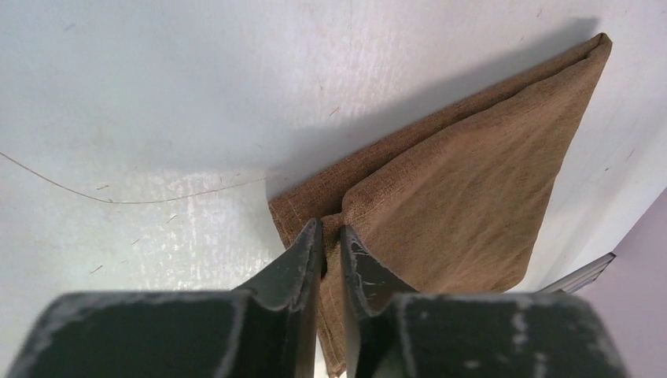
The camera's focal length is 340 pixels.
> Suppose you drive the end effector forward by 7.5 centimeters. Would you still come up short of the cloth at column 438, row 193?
no
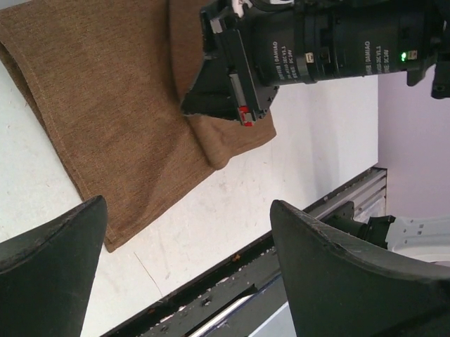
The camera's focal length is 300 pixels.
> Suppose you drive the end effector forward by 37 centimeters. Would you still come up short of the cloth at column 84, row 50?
no
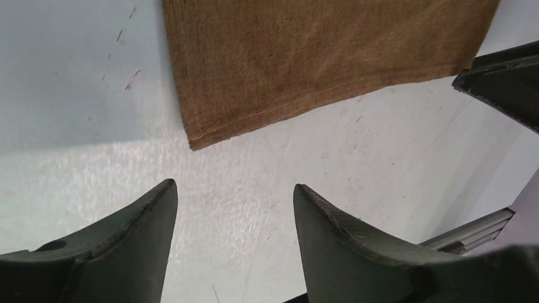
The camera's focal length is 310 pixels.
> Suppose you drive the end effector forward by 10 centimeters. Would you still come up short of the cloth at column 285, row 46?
no
